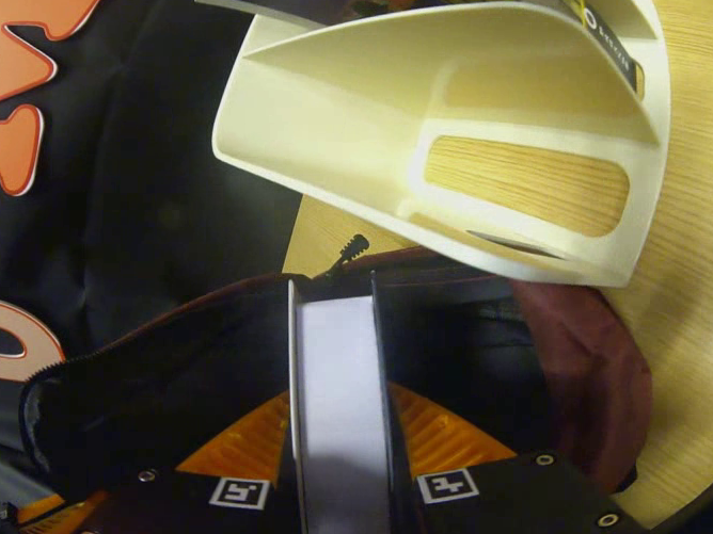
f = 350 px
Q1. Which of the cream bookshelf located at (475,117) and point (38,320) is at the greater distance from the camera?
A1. Point (38,320).

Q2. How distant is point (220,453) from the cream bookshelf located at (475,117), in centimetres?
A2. About 26.4cm.

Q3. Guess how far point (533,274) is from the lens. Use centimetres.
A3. About 7.6cm.

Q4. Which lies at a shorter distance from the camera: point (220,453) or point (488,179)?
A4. Point (220,453).

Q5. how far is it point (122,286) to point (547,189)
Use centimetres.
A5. About 51.7cm.

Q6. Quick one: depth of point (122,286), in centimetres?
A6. About 41.4cm.

